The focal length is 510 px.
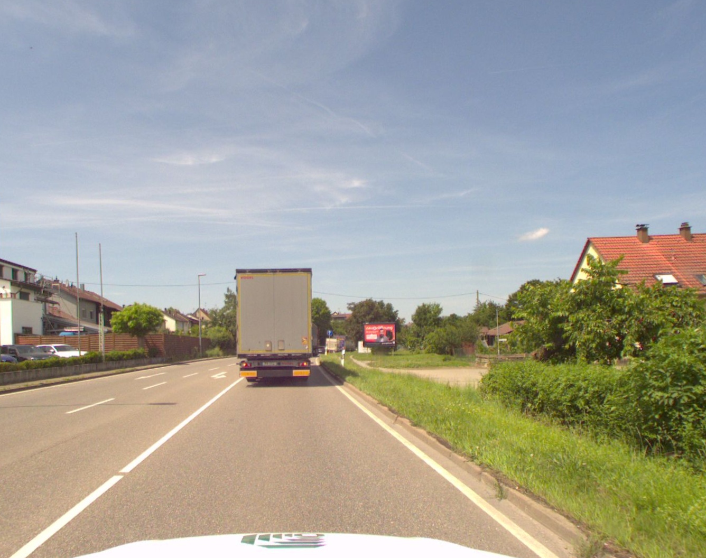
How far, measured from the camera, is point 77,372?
22673 millimetres

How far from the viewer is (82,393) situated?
1484 centimetres

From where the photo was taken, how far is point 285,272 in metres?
17.0

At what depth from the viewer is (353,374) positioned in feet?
64.8

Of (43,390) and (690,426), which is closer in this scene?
(690,426)

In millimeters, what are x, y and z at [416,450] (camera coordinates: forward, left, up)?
(7048, -824, -2337)

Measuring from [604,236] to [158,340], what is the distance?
112ft

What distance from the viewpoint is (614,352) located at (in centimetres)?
1246

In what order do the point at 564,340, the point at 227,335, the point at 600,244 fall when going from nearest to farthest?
the point at 564,340
the point at 600,244
the point at 227,335

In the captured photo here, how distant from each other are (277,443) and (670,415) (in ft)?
18.3

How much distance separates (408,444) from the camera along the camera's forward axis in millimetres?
7446

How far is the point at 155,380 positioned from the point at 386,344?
4287 cm

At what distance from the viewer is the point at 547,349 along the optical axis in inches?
556

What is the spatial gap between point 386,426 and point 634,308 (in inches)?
257

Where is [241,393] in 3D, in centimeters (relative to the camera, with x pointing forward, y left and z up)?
(1490, 343, -340)

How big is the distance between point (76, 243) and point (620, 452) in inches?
1020

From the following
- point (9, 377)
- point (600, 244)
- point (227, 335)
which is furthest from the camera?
point (227, 335)

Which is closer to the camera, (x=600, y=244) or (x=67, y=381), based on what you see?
(x=67, y=381)

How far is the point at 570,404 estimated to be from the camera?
10439 millimetres

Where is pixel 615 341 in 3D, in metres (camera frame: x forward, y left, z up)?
(13.58, -6.26, -1.57)

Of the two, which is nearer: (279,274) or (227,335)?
(279,274)

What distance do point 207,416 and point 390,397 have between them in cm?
430

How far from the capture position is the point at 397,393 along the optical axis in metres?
12.2
